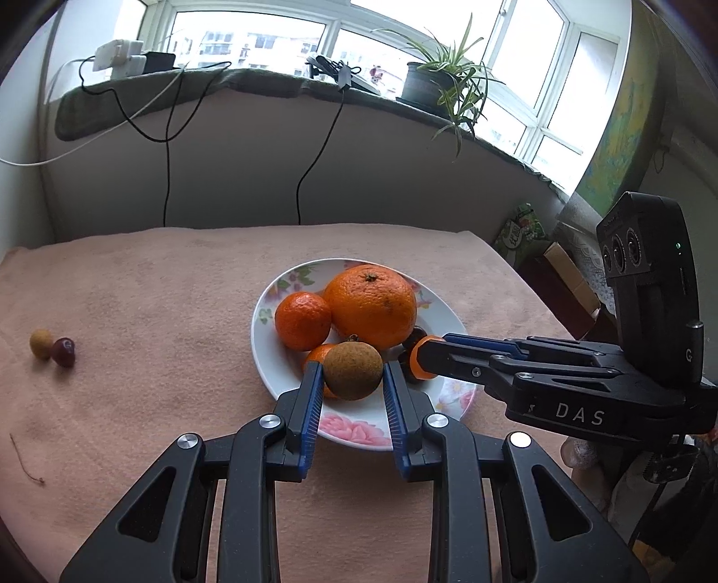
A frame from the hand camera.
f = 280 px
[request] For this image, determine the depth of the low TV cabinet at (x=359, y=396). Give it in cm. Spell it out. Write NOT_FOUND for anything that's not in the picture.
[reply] NOT_FOUND
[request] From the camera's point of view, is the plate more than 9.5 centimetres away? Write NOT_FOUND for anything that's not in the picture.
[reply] Yes
